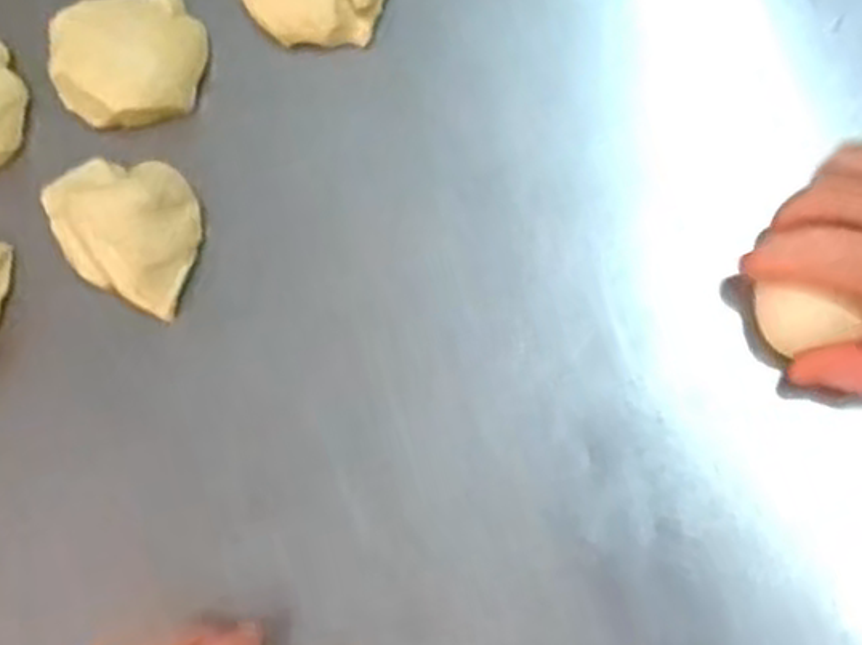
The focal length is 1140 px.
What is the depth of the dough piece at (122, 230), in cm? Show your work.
Edge pixels: (42, 206), (201, 207)
Physical size ≈ 7.0 cm
Size in pixels = √((201 − 42)² + (207 − 206)²) = 159 px
Distance = focal length × physical size / size in pixels = 1140 × 7.0 / 159 = 50.2 cm
